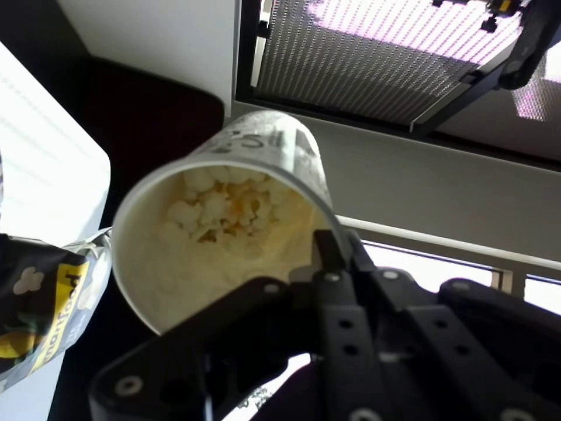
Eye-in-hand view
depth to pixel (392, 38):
0.78 m.
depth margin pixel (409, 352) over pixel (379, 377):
0.02 m.
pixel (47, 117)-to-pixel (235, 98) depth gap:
0.77 m.
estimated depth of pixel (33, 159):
0.31 m.
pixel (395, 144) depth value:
1.15 m.
